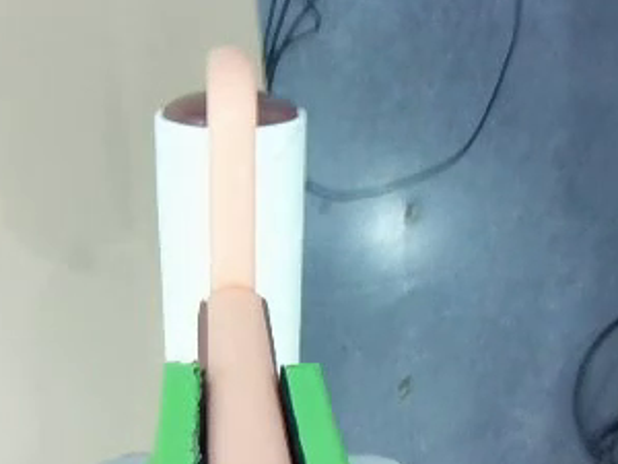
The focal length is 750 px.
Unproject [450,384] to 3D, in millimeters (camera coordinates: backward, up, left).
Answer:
(-1428, -298, -277)

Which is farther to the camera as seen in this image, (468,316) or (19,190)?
(468,316)

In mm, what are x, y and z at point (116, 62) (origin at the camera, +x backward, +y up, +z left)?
(-317, 75, 85)

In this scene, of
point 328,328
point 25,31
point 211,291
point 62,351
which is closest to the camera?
point 211,291

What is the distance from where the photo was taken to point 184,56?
323 mm

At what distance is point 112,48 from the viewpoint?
316 millimetres

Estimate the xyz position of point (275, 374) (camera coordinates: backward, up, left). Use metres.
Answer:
(-0.145, -0.028, 0.007)

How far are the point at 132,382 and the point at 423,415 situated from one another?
115.7 cm

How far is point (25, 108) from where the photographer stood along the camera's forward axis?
0.314 meters

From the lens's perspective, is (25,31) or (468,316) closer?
(25,31)

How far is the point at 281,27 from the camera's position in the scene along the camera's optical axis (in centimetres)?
120.9

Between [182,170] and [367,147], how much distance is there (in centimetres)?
111.0

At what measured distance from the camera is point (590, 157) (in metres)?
1.384

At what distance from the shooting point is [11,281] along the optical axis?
1.085 ft

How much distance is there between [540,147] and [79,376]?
1169mm

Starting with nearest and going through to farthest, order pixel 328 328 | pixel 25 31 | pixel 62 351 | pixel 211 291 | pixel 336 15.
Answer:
pixel 211 291
pixel 25 31
pixel 62 351
pixel 336 15
pixel 328 328

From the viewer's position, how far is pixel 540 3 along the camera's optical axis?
1.293 meters

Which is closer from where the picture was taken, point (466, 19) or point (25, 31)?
point (25, 31)

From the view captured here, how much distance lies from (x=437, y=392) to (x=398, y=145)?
1.612 feet

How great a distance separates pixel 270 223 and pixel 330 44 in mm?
1086

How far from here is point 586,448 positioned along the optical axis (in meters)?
1.547

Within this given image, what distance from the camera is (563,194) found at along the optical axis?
1.388 meters

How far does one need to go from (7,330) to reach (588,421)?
1461 millimetres
